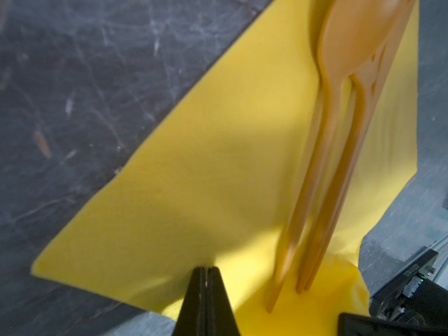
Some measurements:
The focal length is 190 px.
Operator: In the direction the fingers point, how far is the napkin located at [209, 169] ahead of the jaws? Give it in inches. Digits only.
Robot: 0.3
